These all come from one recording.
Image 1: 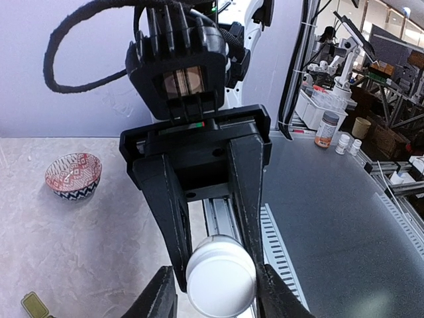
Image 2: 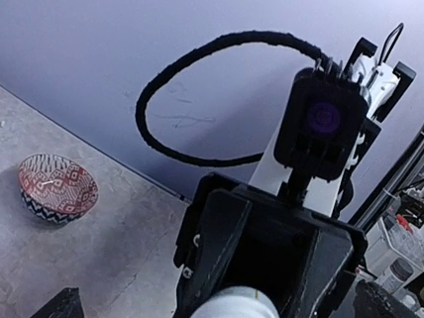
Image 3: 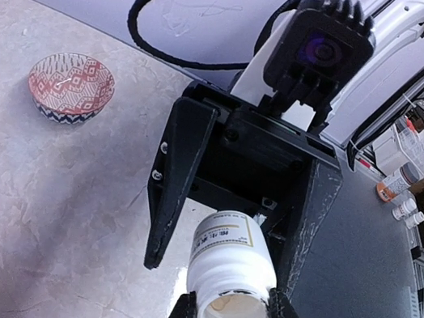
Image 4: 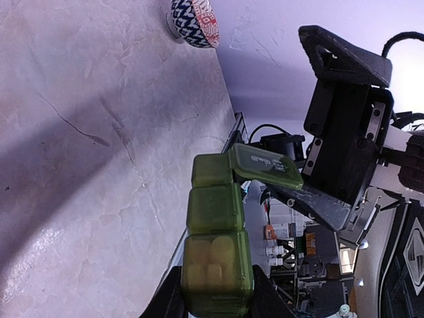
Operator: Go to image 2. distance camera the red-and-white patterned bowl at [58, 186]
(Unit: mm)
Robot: About 491 millimeters.
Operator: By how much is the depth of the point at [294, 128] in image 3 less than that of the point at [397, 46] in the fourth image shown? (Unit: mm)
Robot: 304 millimeters.
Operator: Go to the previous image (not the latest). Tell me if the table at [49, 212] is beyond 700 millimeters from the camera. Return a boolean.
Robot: False
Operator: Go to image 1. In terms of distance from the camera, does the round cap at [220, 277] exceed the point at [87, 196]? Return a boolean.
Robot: False
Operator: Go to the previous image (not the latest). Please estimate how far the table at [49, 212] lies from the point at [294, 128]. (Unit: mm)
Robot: About 265 millimeters.
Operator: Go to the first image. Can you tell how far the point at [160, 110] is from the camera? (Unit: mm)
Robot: About 103 millimeters.
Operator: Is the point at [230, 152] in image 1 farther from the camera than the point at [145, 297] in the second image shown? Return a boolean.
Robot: False
